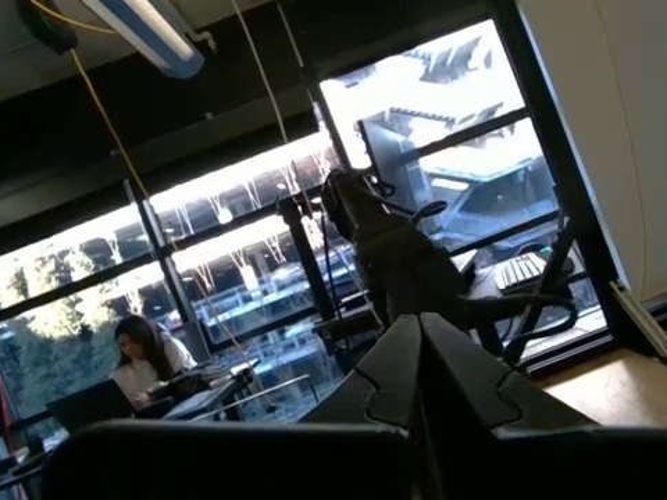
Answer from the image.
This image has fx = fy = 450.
Depth of the spot at pixel (122,404) from the viewer? A rough figure will do.

2.3 m

Camera distance of the spot at pixel (4,70)? A rough figure will do.

3.1 m

in the picture how much farther away the spot at pixel (50,71) is than the spot at pixel (413,343)
A rough figure will do.

3.2 m

Next, the distance between the spot at pixel (413,343) and the spot at pixel (241,134). A rough figure will do.

3.4 m

Say how far the spot at pixel (50,71) is from the spot at pixel (628,132). A rough figure will do.

4.0 m

i need the depth for the spot at pixel (241,134)
A rough figure will do.

3.3 m

From where this photo was taken, how far away is the spot at pixel (628,132)? A rough figure will do.

2.8 m

